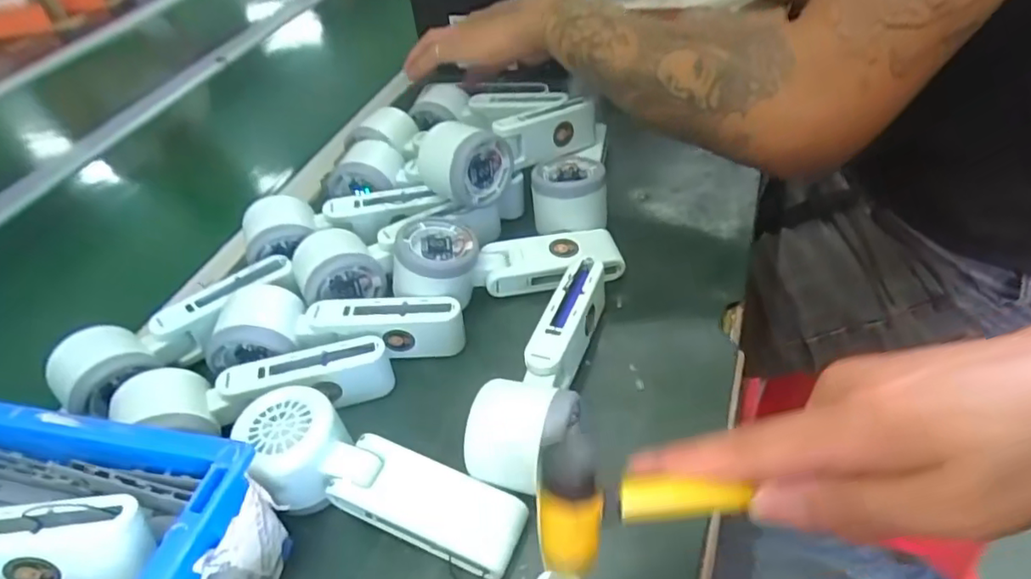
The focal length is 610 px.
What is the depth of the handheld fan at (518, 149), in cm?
50.7
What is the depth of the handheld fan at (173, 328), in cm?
42.9
